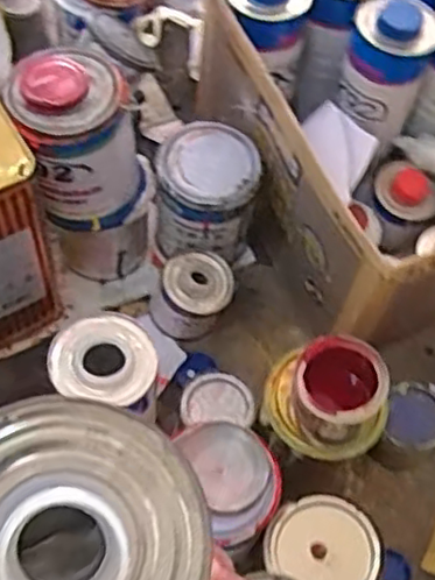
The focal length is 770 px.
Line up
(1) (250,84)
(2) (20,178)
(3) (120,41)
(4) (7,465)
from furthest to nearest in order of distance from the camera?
(3) (120,41), (1) (250,84), (2) (20,178), (4) (7,465)

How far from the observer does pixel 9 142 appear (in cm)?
63.6

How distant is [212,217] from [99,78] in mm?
184

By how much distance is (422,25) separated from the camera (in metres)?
0.80

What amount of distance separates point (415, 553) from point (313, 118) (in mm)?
463

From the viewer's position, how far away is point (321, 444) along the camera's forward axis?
25.35 inches

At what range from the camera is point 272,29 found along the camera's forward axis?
79.1 centimetres

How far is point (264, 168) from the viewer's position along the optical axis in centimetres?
82.0

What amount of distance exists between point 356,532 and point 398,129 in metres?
0.47

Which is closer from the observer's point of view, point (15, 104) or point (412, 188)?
point (15, 104)

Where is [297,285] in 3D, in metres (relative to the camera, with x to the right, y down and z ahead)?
(0.093, -0.004, 0.898)

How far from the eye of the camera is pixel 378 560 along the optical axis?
2.071 feet

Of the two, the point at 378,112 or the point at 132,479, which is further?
the point at 378,112

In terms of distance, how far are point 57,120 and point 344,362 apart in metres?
0.31

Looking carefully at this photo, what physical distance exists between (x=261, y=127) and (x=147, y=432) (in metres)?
0.65

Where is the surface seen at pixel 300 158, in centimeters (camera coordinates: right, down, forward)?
(7.6, -12.0, 72.5)

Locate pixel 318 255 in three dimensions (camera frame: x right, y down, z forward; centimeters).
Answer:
(9.8, -3.3, 75.3)

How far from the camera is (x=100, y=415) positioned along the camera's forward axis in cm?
19.3

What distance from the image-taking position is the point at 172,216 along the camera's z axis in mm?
823

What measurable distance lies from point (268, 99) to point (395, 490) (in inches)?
16.06

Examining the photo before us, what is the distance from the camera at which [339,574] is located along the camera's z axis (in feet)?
2.06

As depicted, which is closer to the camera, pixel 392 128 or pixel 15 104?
pixel 15 104

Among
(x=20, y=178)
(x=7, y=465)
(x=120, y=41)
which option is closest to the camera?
(x=7, y=465)
